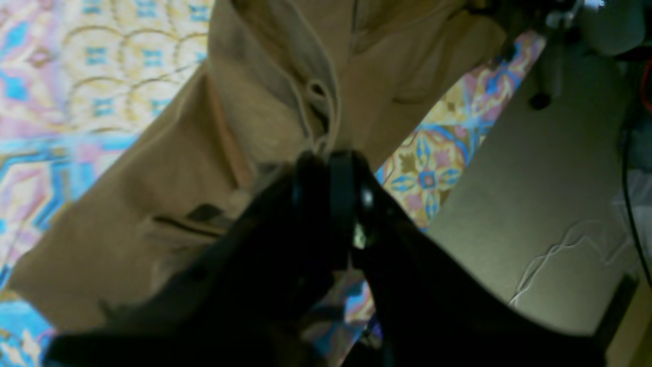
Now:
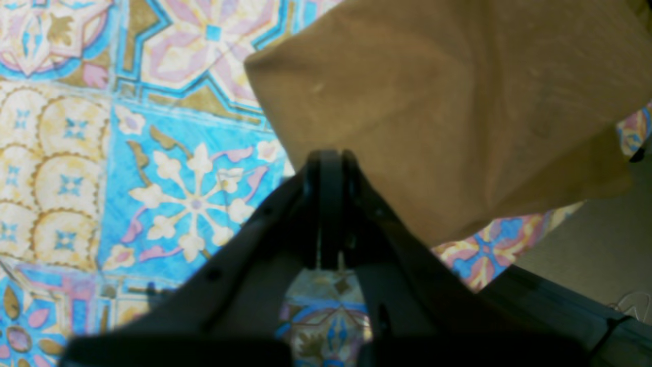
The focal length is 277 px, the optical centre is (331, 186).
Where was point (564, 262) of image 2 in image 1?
[502, 218]
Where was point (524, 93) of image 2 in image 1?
hidden
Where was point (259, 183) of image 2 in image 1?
hidden
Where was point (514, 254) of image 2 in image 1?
[366, 311]
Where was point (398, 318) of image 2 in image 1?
on the gripper
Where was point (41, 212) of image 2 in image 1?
out of view
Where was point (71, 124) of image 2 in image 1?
out of view
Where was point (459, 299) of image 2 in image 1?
on the gripper
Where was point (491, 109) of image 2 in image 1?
hidden
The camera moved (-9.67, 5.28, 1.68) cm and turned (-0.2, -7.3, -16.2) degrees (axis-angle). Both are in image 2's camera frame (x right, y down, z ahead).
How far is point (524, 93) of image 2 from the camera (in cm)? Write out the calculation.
In image 1: hidden, so can't triangulate
Depth by eye ≈ 17.1 cm
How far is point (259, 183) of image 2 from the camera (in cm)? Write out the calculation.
In image 1: hidden, so can't triangulate
Depth by eye ≈ 15.3 cm
